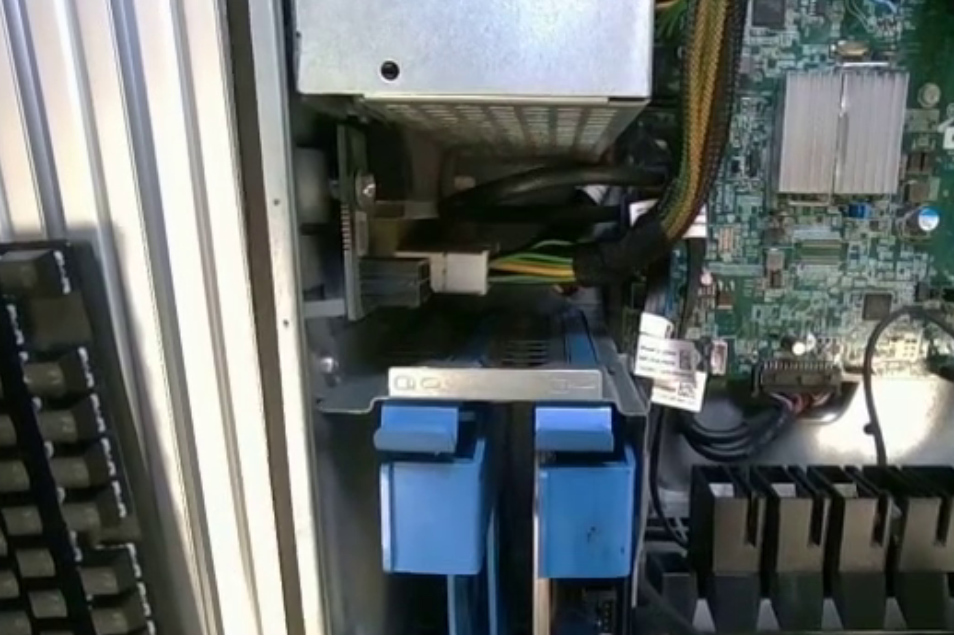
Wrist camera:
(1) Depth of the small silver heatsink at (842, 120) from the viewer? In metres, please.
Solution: 0.261
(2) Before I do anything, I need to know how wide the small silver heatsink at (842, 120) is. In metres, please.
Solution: 0.044
